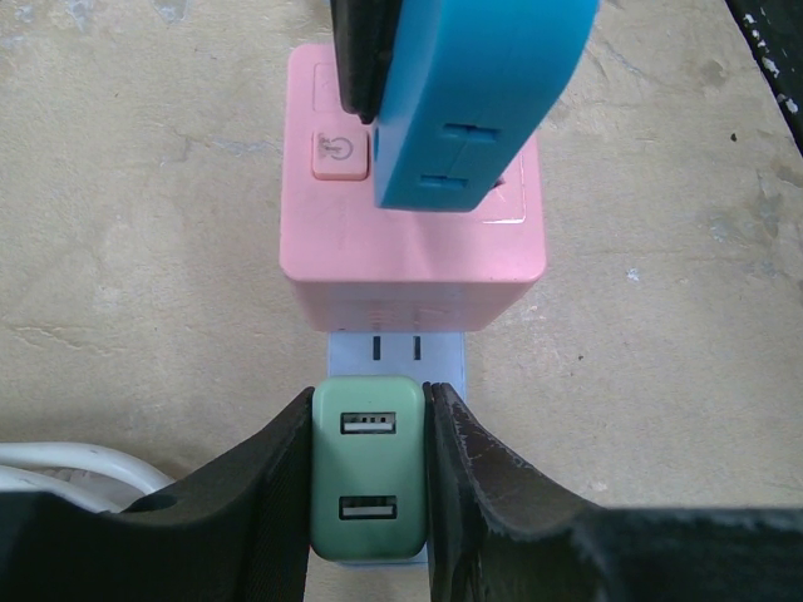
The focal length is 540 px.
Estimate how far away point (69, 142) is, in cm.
20.8
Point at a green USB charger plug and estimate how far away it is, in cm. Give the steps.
Pixel: (369, 496)
Opposite edges: (368, 376), (368, 559)
Size in pixels = 559 - 376 = 183 px
Real size ~ 3.9 cm
Depth = focal length * real size / size in pixels = 540 * 3.9 / 183 = 11.5 cm
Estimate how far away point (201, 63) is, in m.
0.221
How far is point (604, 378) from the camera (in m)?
0.201
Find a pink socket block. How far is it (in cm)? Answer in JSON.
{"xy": [392, 270], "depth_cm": 11.6}
